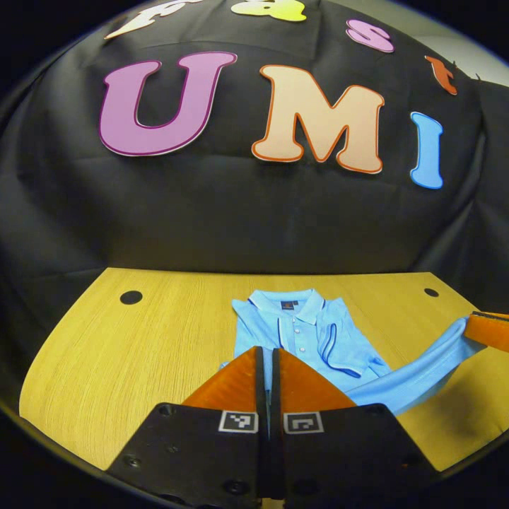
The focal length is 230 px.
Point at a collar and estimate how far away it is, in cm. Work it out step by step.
Location: (266, 299)
Edge pixels: (254, 292), (321, 309)
Span in the image = √((321 − 254)² + (309 − 292)²) = 69 px
True span ≈ 15.6 cm
Depth = focal length × true span ÷ span in the image = 230 × 15.6 ÷ 69 = 52.0 cm
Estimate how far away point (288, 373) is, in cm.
10.7
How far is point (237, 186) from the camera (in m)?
0.461
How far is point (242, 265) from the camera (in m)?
0.581
